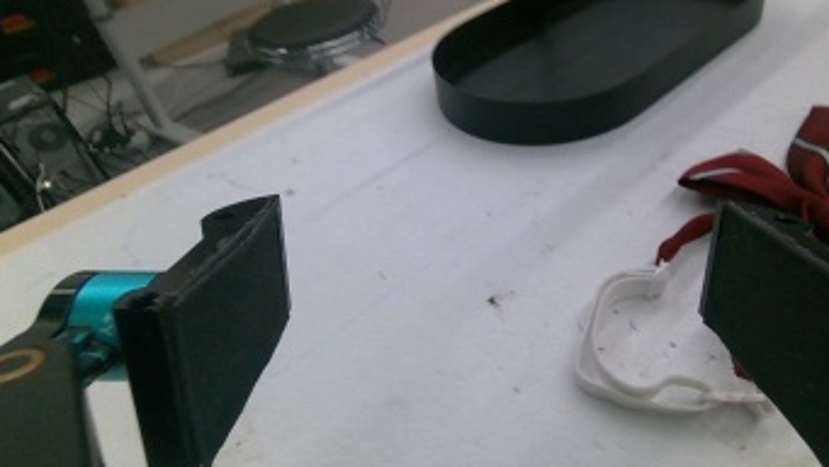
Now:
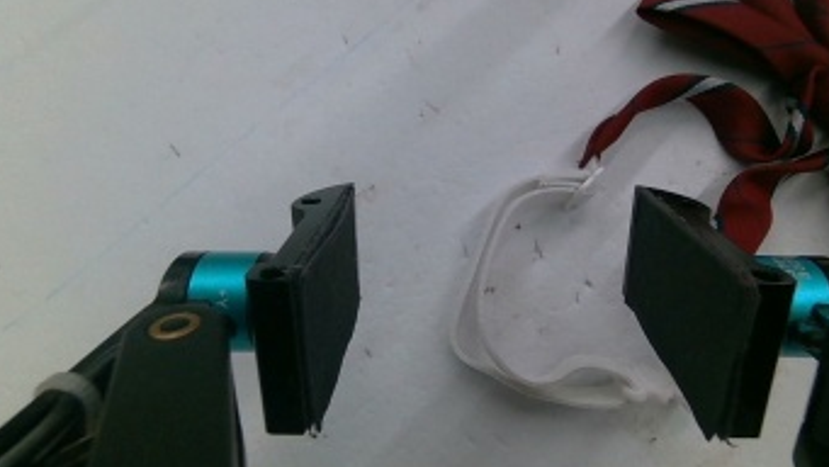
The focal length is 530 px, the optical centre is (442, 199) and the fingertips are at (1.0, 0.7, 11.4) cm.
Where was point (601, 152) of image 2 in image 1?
[668, 258]
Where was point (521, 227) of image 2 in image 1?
[618, 312]
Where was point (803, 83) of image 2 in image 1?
[800, 212]
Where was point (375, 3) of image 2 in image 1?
[507, 194]
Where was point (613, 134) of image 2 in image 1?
[675, 247]
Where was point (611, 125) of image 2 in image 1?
[670, 241]
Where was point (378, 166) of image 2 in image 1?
[515, 280]
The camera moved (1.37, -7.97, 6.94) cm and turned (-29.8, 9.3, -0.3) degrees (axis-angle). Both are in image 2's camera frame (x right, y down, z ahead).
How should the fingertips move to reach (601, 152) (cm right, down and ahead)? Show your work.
Same point in image 1: (668, 258)
Lens distortion: small
Corrected for the turn = (668, 258) rotated by (29.8, -9.3, 0.3) degrees = (585, -26)
Shift in y = -26 − 152 = -178 px
Pixels from centre = -26 − 199 = -225 px
Depth = (focal length × move down − pixels from centre × move ahead) ÷ shift = (530 × (-7.97) − (-225) × 6.94) ÷ (-178) = (-4224.1 − (-1561.5)) ÷ (-178) = -2662.6 ÷ (-178) = 15.0 cm
Right of the camera = (x − centre x) × depth ÷ focal length = (601 − 442) × 15.0 ÷ 530 = 4.5 cm
Down from the camera = (y − centre y) × depth ÷ focal length = (152 − 199) × 15.0 ÷ 530 = -1.3 cm
From the fingertips = (right, down, depth) − fingertips = (4.5, -1.3, 15.0) − (1.0, 0.7, 11.4) = (3.5, -2.0, 3.6) cm
Would the fingertips close on that exact spot? no
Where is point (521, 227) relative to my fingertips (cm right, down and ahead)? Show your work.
Same point in image 1: (618, 312)
Lens distortion: small
Corrected for the turn = (618, 312) rotated by (29.8, -9.3, 0.3) degrees = (528, 30)
Shift in y = 30 − 227 = -197 px
Pixels from centre = 30 − 199 = -169 px
Depth = (focal length × move down − pixels from centre × move ahead) ÷ shift = (530 × (-7.97) − (-169) × 6.94) ÷ (-197) = (-4224.1 − (-1172.86)) ÷ (-197) = -3051.24 ÷ (-197) = 15.5 cm
Right of the camera = (x − centre x) × depth ÷ focal length = (521 − 442) × 15.5 ÷ 530 = 2.3 cm
Down from the camera = (y − centre y) × depth ÷ focal length = (227 − 199) × 15.5 ÷ 530 = 0.8 cm
From the fingertips = (right, down, depth) − fingertips = (2.3, 0.8, 15.5) − (1.0, 0.7, 11.4) = (1.3, 0.1, 4.1) cm
Would the fingertips close on that exact spot? no
